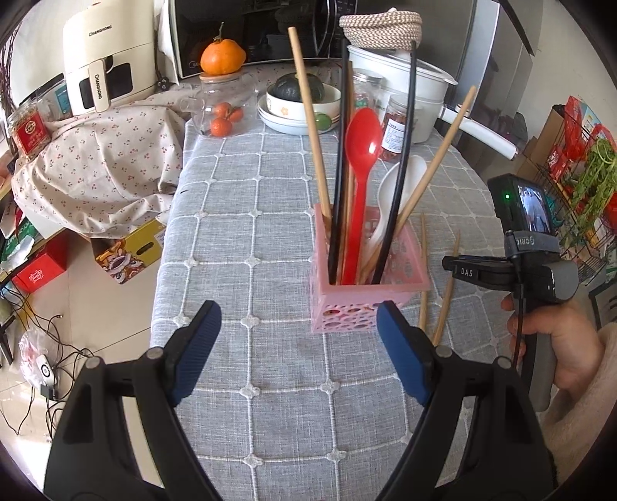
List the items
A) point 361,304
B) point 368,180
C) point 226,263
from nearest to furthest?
point 361,304 → point 226,263 → point 368,180

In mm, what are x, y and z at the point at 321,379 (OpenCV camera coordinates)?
(22, 123, 188)

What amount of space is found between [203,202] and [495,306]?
42.7 centimetres

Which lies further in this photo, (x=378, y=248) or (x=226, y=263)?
(x=226, y=263)

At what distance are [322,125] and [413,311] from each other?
30.3 centimetres

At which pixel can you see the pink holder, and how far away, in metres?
(368, 270), 0.190 metres

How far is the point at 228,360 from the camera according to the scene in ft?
0.63

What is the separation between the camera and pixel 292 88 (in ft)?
1.21

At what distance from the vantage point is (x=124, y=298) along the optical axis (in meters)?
0.52

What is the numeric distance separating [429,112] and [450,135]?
1.095 ft

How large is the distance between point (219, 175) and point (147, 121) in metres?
0.24

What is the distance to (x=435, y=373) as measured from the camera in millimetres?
64

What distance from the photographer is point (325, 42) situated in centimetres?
43.3

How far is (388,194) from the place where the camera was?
167 millimetres

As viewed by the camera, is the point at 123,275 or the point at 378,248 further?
the point at 123,275

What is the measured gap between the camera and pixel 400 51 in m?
0.33

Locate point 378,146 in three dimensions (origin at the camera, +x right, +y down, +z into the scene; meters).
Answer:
(0.056, -0.066, 0.147)

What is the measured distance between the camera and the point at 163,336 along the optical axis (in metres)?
0.20
